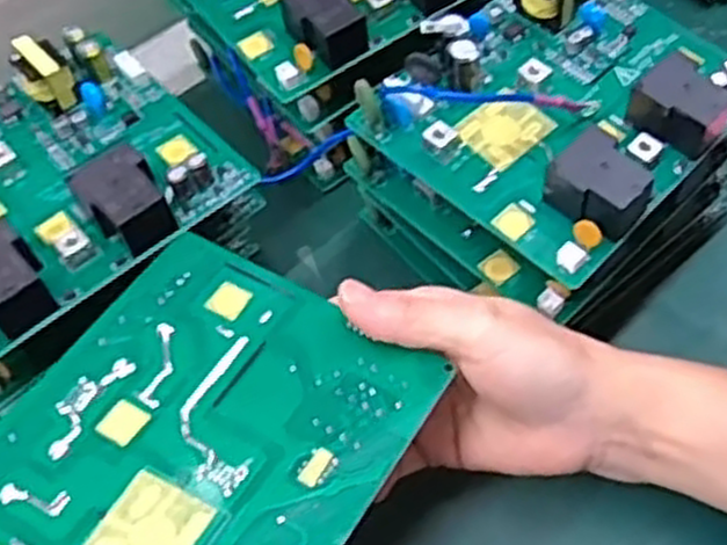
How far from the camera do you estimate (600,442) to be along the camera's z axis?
11.81 inches

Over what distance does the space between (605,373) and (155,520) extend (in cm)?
14.8

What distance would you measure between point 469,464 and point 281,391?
78 millimetres

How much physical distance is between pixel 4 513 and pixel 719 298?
0.936 feet

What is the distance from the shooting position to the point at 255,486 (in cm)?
27.8

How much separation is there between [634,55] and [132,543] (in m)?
0.260

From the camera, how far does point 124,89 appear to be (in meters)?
0.388

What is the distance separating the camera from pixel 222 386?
0.985 feet

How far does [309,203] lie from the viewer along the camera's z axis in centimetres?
43.8

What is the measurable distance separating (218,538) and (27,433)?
0.072 m

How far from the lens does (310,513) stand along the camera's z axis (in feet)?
0.890

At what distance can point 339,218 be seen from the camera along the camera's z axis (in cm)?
43.1

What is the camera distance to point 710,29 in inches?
18.15

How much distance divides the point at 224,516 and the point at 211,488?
0.010m

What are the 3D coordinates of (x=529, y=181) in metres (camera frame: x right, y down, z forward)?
(0.062, -0.033, 0.328)

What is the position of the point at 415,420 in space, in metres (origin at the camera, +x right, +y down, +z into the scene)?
(0.018, 0.048, 0.287)

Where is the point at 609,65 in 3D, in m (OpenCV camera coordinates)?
(0.100, -0.083, 0.354)

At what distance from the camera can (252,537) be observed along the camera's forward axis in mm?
268
